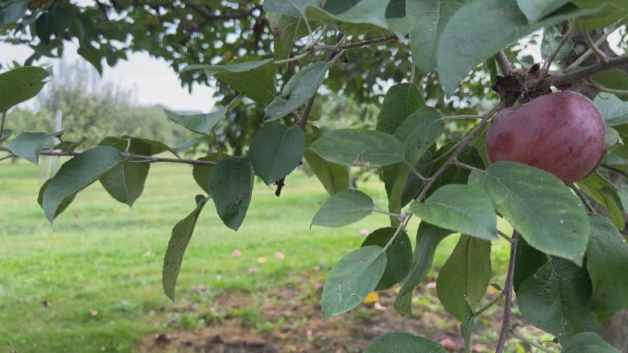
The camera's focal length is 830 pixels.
- How long is the red apple @ (550,135), measured along its longest visible side? No need to be exact.
- 75 mm
- Work out which of the green leaf @ (538,208) and the brown branch @ (457,151) is closer to the camera.
- the green leaf
